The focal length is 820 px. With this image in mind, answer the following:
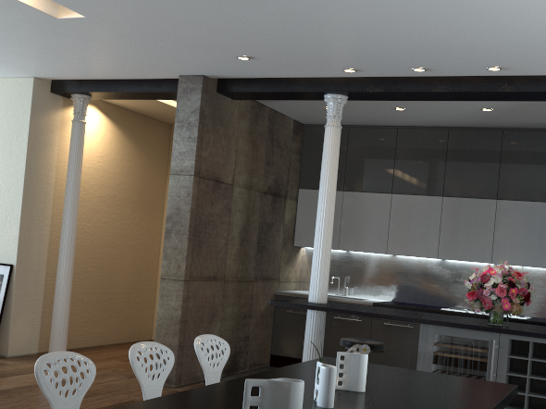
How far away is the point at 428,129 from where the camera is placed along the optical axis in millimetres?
9708

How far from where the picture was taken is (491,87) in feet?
23.3

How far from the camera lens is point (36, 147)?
8.77 metres

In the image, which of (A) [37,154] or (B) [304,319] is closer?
(A) [37,154]

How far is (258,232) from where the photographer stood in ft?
30.4

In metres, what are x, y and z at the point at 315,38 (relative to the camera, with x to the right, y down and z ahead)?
(0.31, -1.24, 6.21)

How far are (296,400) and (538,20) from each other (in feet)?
11.0

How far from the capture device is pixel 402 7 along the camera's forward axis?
5.31 metres

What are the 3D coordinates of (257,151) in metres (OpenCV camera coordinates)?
(-0.17, -0.59, 9.11)

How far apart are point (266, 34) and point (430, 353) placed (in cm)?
293

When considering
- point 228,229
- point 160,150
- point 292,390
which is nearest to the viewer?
point 292,390

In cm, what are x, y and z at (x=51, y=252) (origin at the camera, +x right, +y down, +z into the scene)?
(-249, 53, 909)

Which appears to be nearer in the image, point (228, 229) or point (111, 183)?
point (228, 229)

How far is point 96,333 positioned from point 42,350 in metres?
1.04

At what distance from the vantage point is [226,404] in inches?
133

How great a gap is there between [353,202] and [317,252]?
2.39 metres

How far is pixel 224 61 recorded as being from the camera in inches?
284

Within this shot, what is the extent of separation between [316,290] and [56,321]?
3004 millimetres

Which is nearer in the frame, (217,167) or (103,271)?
(217,167)

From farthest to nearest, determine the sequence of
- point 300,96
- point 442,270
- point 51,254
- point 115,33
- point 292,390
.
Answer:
point 442,270 > point 51,254 > point 300,96 > point 115,33 > point 292,390

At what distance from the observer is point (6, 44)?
7261mm

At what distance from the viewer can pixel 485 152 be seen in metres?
9.43

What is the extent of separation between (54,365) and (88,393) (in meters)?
3.61
